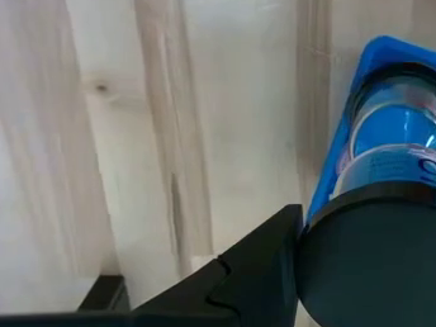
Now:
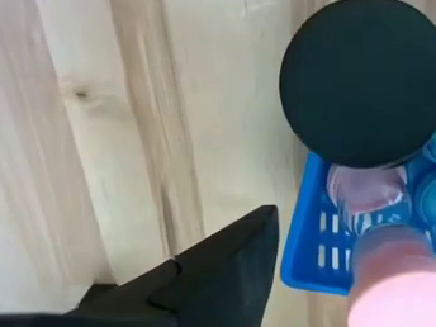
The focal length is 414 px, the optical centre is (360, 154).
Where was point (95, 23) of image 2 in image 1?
[119, 22]
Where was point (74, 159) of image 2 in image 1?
[90, 150]
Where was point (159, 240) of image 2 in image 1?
[166, 230]
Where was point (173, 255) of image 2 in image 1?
[180, 244]
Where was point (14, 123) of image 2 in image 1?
[35, 116]
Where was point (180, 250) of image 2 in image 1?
[187, 239]
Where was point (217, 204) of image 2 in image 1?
[225, 194]
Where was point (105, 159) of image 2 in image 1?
[120, 150]
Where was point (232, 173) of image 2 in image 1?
[239, 161]
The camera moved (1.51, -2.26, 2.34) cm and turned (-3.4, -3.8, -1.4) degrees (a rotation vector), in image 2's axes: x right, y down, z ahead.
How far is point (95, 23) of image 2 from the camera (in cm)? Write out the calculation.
In image 1: (119, 22)
Lens distortion: small
With the camera's turn undone = (119, 22) rotated by (3.4, 3.8, 1.4) degrees = (153, -6)
Disparity in x = 153 - 95 = 58 px
Pixels from centre = 153 - 360 = -207 px
Depth = (focal length × move right - pixels from centre × move ahead) / disparity = (414 × 1.51 - (-207) × 2.34) / 58 = (625.14 - (-484.38)) / 58 = 1109.52 / 58 = 19.1 cm
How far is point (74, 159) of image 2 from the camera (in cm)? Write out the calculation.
In image 1: (90, 150)
Lens distortion: small
With the camera's turn undone = (90, 150) rotated by (3.4, 3.8, 1.4) degrees = (127, 120)
Disparity in x = 127 - 74 = 53 px
Pixels from centre = 127 - 360 = -233 px
Depth = (focal length × move right - pixels from centre × move ahead) / disparity = (414 × 1.51 - (-233) × 2.34) / 53 = (625.14 - (-545.22)) / 53 = 1170.36 / 53 = 22.1 cm
